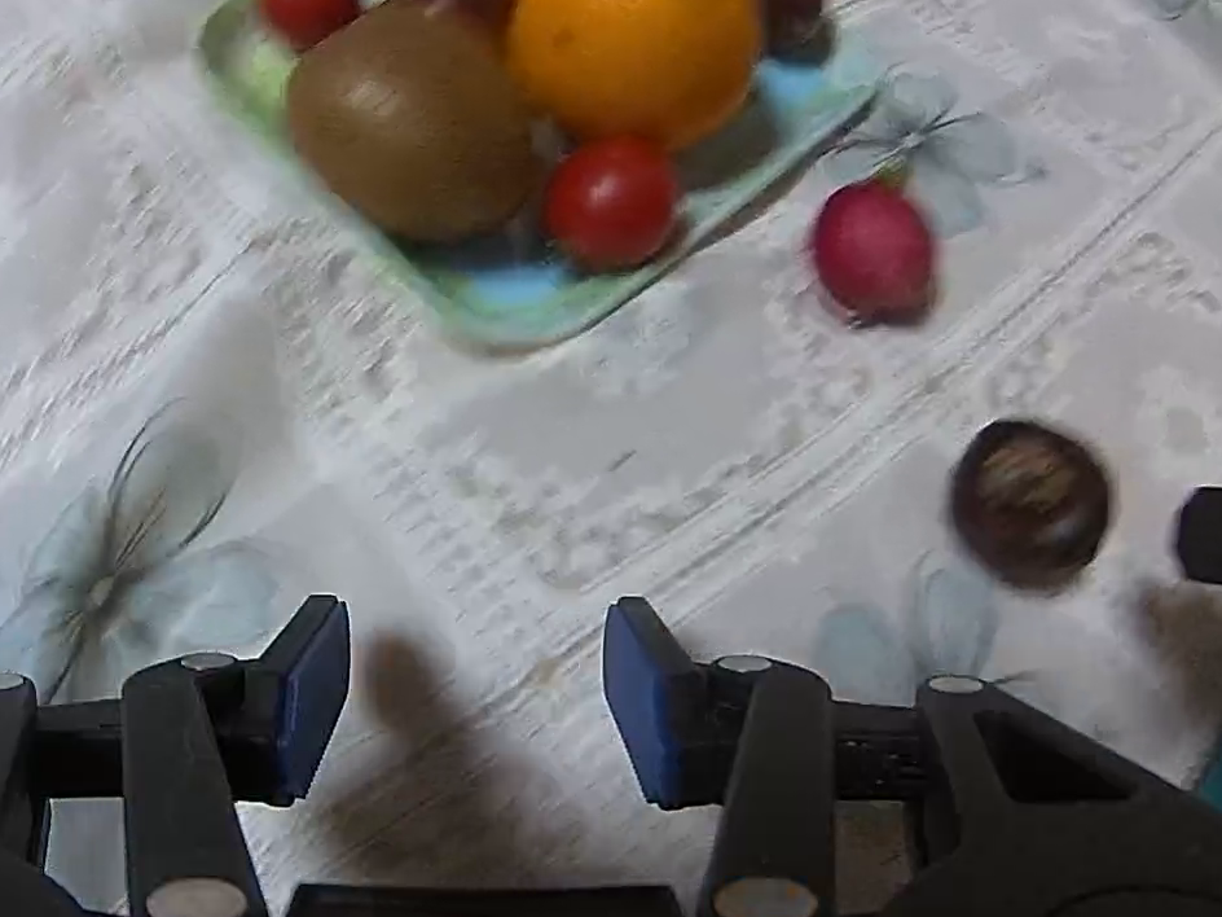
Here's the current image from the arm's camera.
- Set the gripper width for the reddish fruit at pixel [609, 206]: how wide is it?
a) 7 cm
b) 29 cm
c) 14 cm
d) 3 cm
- d
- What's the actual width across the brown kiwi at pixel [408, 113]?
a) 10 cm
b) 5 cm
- b
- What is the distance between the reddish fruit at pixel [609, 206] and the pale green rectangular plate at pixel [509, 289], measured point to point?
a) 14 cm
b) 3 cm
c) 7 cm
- b
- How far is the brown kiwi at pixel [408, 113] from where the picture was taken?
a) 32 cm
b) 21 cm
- b
